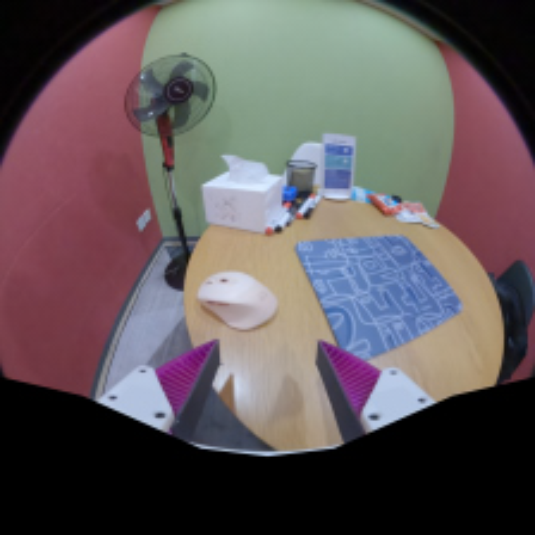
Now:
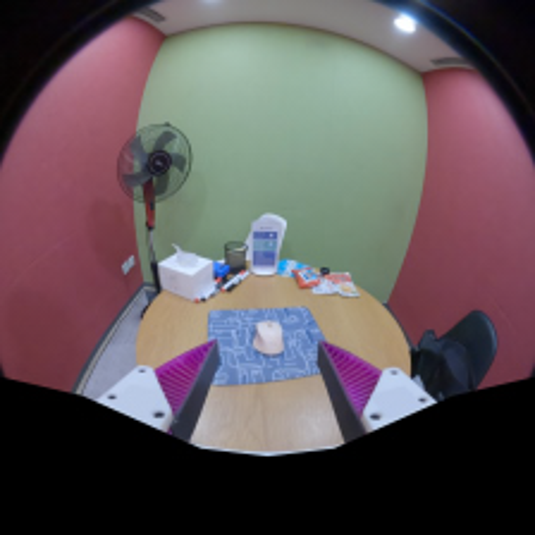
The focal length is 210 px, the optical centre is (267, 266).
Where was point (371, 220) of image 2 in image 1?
[410, 157]
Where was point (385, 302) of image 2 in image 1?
hidden
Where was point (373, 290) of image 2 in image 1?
hidden
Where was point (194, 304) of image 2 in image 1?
[266, 237]
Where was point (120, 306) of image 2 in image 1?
[139, 269]
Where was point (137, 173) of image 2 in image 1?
[150, 105]
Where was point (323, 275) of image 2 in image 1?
[399, 203]
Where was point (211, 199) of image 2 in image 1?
[237, 132]
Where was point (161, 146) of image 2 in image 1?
[179, 74]
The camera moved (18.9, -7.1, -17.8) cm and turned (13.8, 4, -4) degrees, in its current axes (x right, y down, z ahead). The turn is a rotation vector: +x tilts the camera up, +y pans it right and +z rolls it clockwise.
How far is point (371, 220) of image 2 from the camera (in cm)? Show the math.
Same point in image 1: (410, 157)
Lens distortion: too large to triangulate
Depth ≈ 152.1 cm
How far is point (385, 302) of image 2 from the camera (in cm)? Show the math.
Same point in image 1: hidden, so can't triangulate
Depth ≈ 191.3 cm
